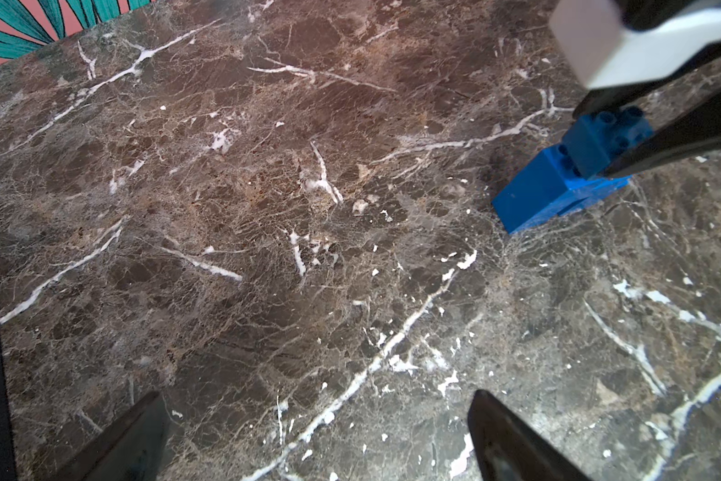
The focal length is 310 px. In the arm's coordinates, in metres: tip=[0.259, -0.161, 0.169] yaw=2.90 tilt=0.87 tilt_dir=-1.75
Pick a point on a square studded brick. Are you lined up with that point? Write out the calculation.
Square studded brick: pixel (596, 144)
Going straight down, the gripper lands at: (330, 385)
Gap right in the picture ≈ 0.153 m
Gap up in the picture ≈ 0.117 m
Picture right, in the arm's axes = (cos(yaw), sin(yaw)) = (cos(2.90), sin(2.90)) = (-0.971, 0.239)
Picture up, in the arm's axes = (-sin(yaw), cos(yaw)) = (-0.239, -0.971)
Move = gap right × picture right + gap up × picture up = 0.153 × (-0.971, 0.239) + 0.117 × (-0.239, -0.971) = (-0.177, -0.077) m
Goal = tip + move = (0.259, -0.161) + (-0.177, -0.077) = (0.082, -0.238) m
Length of the move = √((-0.177)² + (-0.077)²) = 0.193 m
Lined up (within 0.02 m)? 0.193 ≥ 0.02, so no
